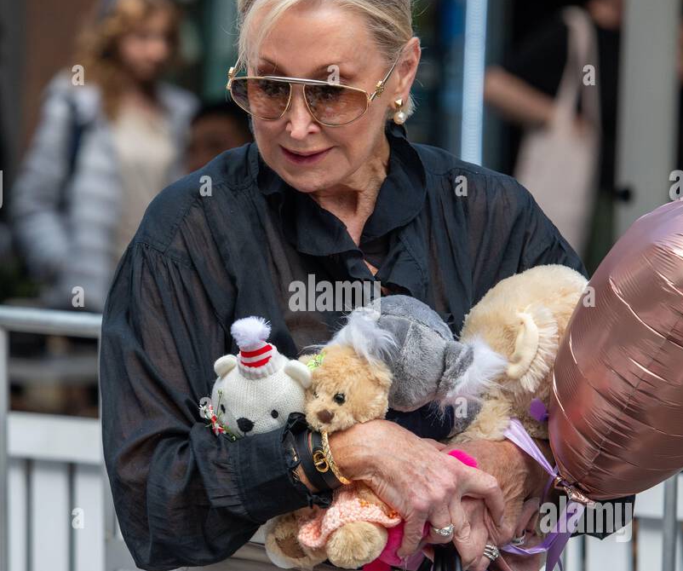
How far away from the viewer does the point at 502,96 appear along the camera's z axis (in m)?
6.70

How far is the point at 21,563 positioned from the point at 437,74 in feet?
17.9

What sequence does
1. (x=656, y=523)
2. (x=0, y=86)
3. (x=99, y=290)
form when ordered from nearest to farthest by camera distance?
(x=656, y=523) < (x=99, y=290) < (x=0, y=86)

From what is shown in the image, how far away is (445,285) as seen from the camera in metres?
2.42

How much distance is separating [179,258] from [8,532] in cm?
183

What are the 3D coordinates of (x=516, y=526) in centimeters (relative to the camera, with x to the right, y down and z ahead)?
(26, 36, 235)

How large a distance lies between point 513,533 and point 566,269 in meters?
0.41

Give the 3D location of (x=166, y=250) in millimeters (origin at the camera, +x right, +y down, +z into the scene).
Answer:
(-256, -52, 2330)

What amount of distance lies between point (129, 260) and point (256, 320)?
0.88ft

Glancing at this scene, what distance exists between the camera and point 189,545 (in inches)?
88.4

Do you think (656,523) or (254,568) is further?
(656,523)

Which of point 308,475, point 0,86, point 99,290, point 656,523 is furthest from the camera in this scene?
point 0,86

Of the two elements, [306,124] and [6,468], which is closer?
[306,124]

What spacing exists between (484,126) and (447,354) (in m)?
6.31

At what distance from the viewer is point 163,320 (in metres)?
2.31

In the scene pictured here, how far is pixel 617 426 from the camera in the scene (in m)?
2.21

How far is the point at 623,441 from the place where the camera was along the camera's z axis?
222 centimetres

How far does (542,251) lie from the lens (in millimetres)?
2510

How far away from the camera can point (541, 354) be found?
7.54 feet

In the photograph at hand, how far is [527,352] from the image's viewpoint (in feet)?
7.46

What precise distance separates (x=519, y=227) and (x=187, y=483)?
0.68 metres

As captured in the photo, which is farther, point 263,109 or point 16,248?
point 16,248

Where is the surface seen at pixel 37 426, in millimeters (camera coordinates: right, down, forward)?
(-766, 355, 4007)
